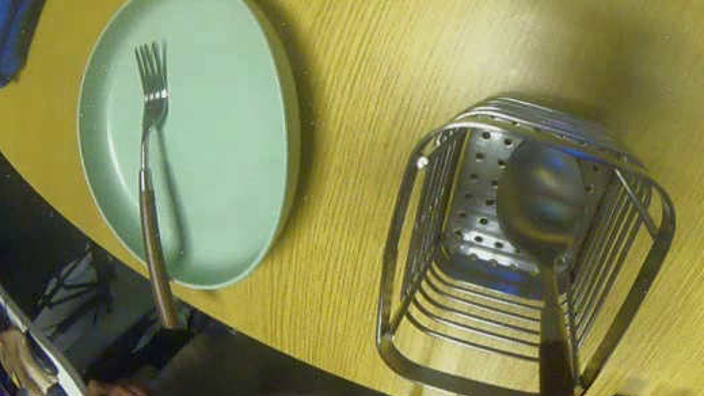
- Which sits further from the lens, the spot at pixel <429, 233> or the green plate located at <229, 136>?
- The green plate located at <229, 136>.
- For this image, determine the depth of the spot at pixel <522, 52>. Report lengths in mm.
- Roughly 184 millimetres.
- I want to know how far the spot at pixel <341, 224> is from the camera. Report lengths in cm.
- Roughly 25.7 centimetres.
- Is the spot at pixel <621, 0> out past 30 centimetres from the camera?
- No.
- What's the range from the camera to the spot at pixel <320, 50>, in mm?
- Roughly 226 millimetres.
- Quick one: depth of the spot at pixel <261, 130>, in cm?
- Roughly 24.7 centimetres.
